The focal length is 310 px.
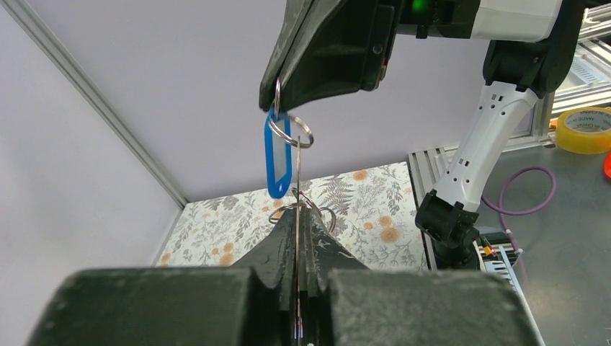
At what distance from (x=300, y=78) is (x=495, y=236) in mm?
581

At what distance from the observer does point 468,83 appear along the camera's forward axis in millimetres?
689

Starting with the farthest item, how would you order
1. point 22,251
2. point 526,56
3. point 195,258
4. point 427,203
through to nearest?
1. point 195,258
2. point 22,251
3. point 427,203
4. point 526,56

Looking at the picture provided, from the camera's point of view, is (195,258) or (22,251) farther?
(195,258)

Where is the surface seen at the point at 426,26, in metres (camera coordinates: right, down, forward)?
(0.106, -0.133, 0.272)

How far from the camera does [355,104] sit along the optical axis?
0.747 metres

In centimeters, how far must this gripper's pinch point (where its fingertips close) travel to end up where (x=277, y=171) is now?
2.6

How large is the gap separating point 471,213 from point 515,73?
210 millimetres

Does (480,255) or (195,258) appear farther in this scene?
(195,258)

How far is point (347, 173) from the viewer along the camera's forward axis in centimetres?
85.7

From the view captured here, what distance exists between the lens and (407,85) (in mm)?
705

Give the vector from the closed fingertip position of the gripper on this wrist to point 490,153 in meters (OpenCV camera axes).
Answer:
(0.273, -0.053, 0.305)

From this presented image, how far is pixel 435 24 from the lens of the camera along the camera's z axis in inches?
10.62

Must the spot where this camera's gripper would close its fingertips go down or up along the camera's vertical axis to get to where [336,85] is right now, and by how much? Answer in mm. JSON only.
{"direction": "up", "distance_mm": 73}

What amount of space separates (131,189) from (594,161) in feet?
3.623

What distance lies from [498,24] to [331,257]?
0.377 m

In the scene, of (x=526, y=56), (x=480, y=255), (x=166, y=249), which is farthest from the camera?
(x=166, y=249)

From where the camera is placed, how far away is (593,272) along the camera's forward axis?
0.481 m

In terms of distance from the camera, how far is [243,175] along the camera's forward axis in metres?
0.939

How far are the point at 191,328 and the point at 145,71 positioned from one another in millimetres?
850

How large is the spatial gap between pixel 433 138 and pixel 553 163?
0.255 m

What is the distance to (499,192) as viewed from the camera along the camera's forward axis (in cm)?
64.5

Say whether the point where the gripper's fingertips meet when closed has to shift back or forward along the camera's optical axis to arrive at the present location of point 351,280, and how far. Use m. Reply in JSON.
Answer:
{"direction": "back", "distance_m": 0.117}

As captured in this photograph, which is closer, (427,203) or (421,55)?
(427,203)

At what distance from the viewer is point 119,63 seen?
732 millimetres

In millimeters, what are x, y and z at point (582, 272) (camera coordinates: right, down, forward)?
(436, 153, 485)

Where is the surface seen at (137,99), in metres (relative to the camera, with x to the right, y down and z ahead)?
(-0.438, -0.199, 0.794)
